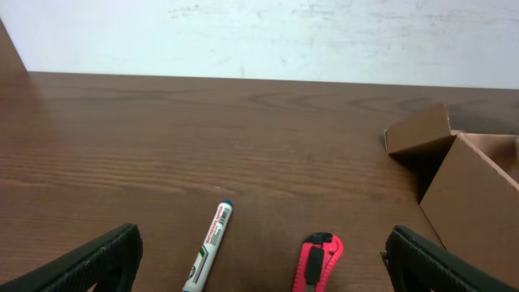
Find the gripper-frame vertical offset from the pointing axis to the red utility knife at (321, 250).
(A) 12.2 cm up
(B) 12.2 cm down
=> (B)
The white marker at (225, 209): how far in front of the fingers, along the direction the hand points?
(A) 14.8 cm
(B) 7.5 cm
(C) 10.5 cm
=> (A)
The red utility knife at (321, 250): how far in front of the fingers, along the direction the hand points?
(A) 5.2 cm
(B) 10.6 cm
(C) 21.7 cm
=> (B)
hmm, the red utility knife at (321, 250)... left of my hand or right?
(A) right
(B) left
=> (A)
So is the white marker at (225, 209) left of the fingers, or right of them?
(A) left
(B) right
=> (A)
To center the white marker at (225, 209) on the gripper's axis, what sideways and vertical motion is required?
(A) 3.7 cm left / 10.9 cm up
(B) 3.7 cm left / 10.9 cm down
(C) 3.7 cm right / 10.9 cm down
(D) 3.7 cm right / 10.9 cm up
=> (B)
